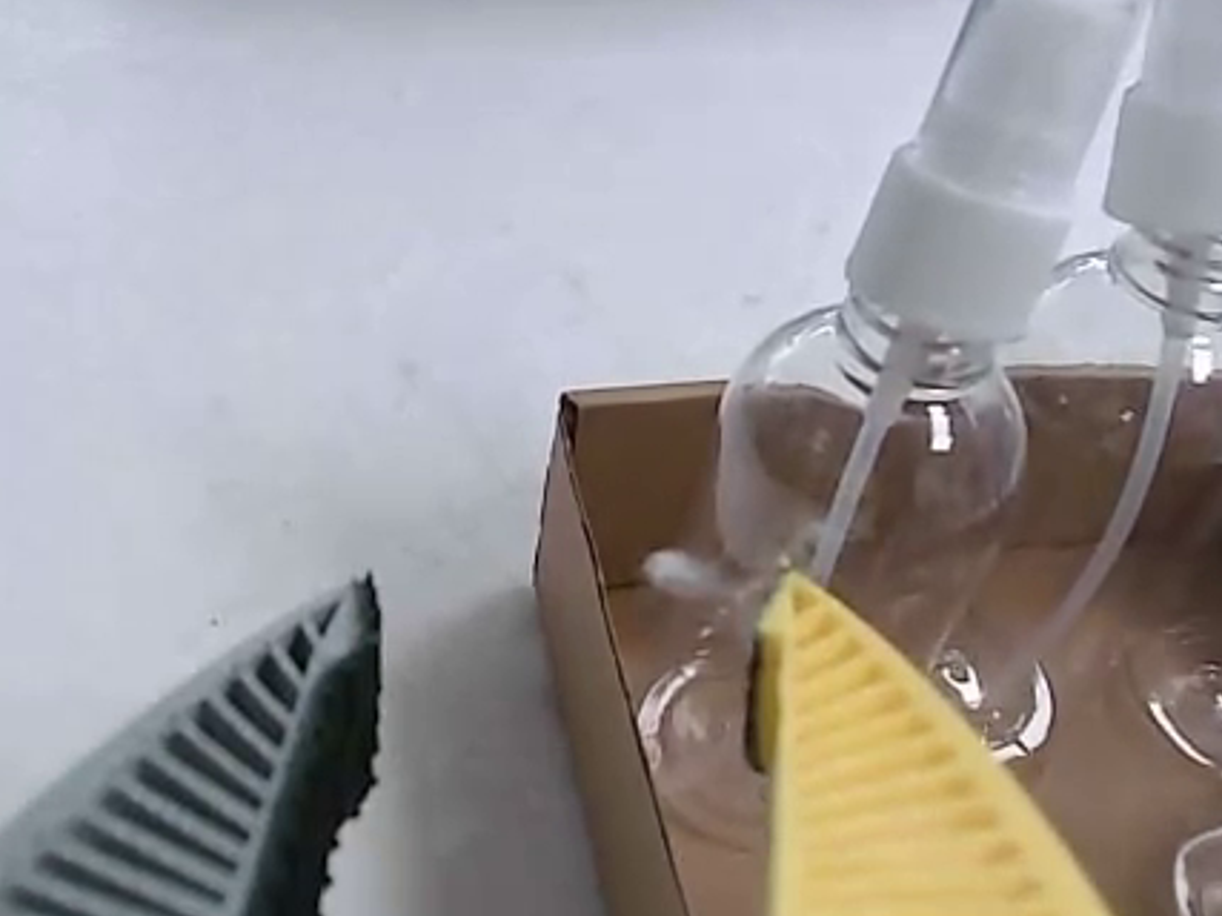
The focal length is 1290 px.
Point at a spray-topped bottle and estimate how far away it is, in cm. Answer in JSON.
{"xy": [868, 465], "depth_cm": 17.0}
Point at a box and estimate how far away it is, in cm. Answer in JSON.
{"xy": [633, 447], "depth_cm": 24.1}
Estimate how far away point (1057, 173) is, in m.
0.144
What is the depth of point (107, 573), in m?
0.265
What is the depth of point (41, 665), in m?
0.250
